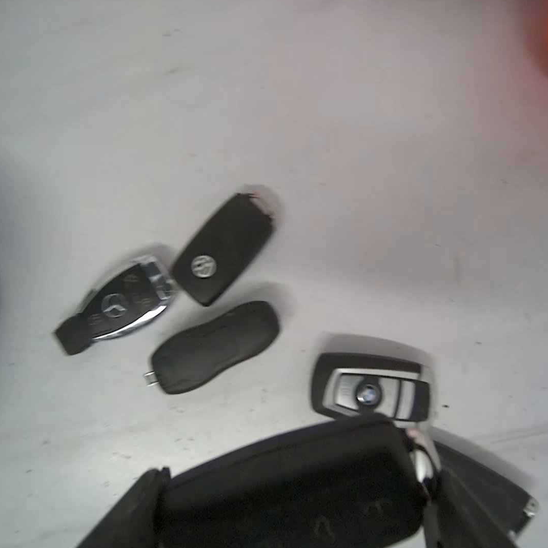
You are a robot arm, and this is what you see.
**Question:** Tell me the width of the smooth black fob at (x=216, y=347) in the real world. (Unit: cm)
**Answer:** Somewhere near 2.8 cm.

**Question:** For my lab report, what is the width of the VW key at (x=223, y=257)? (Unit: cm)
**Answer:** Maybe 3.5 cm.

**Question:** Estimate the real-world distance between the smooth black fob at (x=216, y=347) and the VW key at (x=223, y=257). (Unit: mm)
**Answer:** Straight line: 48 mm.

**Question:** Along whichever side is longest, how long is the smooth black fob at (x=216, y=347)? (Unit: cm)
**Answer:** Probably 7.7 cm.

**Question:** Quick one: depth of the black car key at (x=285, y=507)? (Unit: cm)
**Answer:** About 7.4 cm from the camera.

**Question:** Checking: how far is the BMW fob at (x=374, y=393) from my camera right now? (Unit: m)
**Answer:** About 0.197 m.

